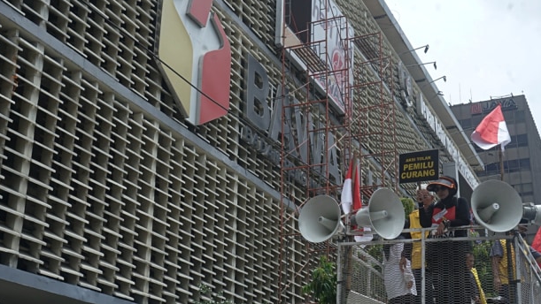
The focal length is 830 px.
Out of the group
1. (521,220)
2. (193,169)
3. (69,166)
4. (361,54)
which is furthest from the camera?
(361,54)

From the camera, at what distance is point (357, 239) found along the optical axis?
505 inches

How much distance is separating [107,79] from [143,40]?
182 cm

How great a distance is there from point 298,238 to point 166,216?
7.02 meters

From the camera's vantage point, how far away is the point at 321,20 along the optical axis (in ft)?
83.6

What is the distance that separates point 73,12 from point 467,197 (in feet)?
121

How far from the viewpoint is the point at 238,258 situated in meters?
19.4

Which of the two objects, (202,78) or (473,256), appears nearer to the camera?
(473,256)

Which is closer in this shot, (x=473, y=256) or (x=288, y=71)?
(x=473, y=256)

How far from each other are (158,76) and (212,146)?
8.37 feet

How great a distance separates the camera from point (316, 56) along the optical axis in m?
25.0

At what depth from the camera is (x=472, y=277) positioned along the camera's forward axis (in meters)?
10.9

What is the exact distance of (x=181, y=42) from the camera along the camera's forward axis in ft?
58.4

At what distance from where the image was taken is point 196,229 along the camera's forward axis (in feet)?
58.2

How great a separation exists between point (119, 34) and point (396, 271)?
7.53 m

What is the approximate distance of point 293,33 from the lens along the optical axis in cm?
2442

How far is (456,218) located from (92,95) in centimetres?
702

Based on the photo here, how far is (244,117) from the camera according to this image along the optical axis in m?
20.6

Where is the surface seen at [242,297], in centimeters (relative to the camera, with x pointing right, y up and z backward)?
(-66, -337, -1910)

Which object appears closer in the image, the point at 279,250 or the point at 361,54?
the point at 279,250

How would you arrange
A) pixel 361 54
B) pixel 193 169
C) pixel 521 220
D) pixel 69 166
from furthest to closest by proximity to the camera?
pixel 361 54
pixel 193 169
pixel 69 166
pixel 521 220

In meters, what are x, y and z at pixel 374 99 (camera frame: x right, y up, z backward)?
(4.12, 2.08, -32.51)

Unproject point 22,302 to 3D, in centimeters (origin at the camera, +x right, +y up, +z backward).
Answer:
(-403, -245, -1343)
